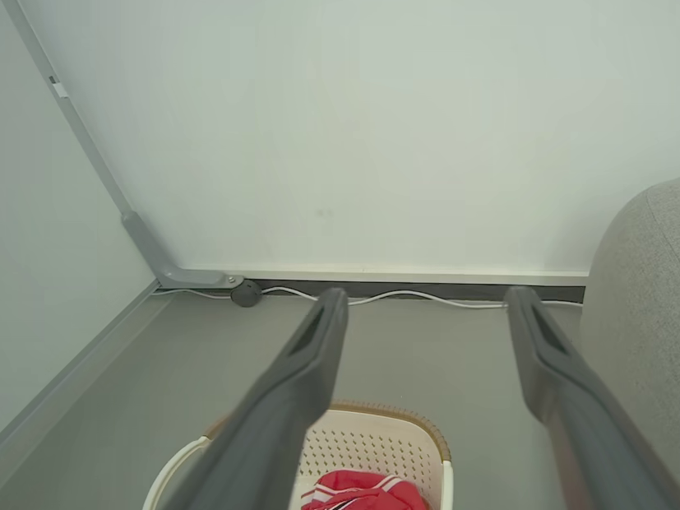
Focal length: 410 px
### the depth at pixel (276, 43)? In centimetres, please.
Its depth is about 57.3 centimetres.

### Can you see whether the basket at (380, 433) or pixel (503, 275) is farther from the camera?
Pixel (503, 275) lies farther out.

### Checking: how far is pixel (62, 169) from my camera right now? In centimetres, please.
Maybe 71.8 centimetres.

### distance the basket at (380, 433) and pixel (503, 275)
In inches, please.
Best guess: 14.3 inches.

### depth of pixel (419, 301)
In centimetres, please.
Somewhere near 73.5 centimetres.

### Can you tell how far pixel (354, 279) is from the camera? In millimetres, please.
Depth: 759 millimetres.

